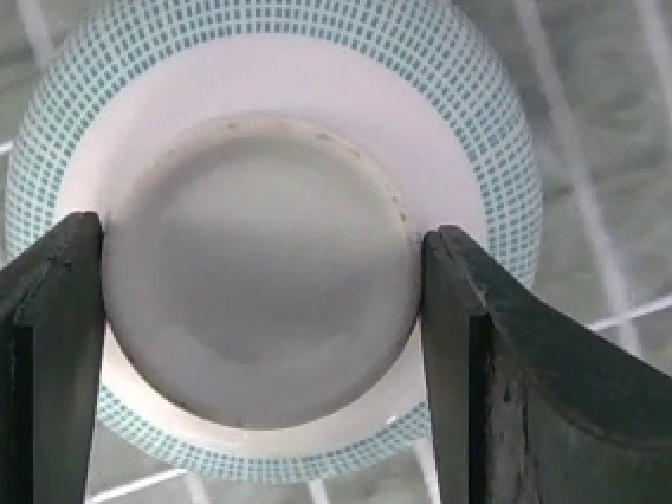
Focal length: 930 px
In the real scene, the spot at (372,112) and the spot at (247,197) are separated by 0.027m, point to point.
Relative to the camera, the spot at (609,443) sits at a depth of 0.065m.
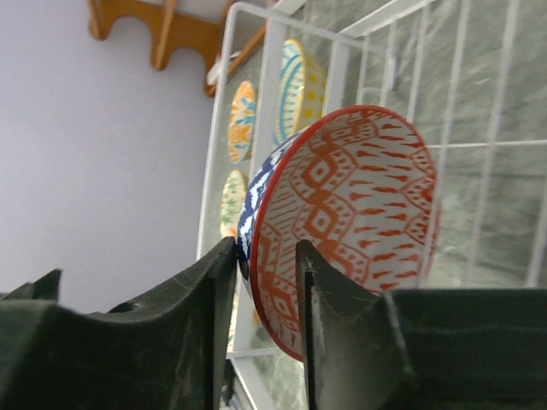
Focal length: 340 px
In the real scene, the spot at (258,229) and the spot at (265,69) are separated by 0.154m, point to point.
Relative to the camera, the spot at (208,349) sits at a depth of 0.087m.
